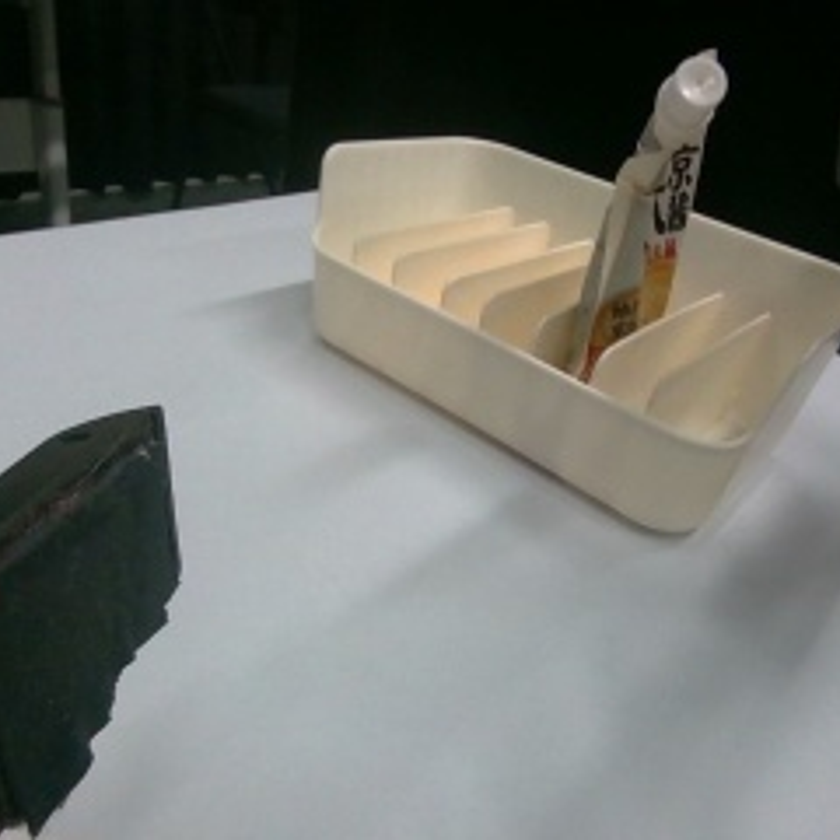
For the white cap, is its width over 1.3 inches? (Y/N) N
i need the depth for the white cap roughly 9.9 inches
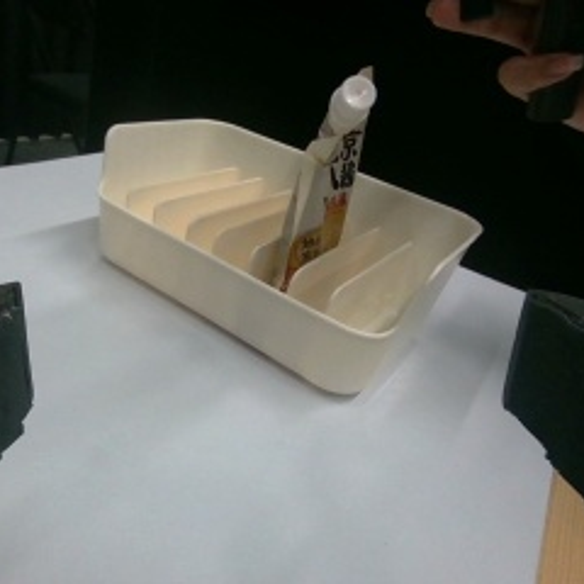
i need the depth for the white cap roughly 10.3 inches
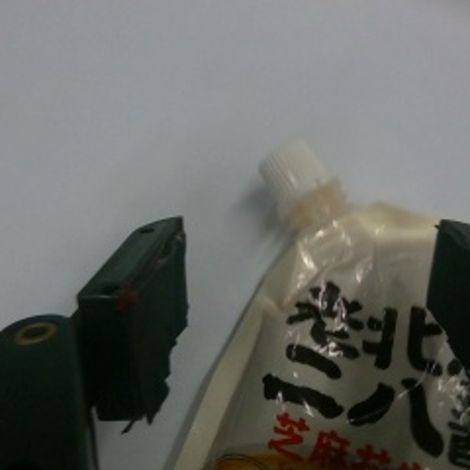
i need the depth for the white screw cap roughly 5.0 inches
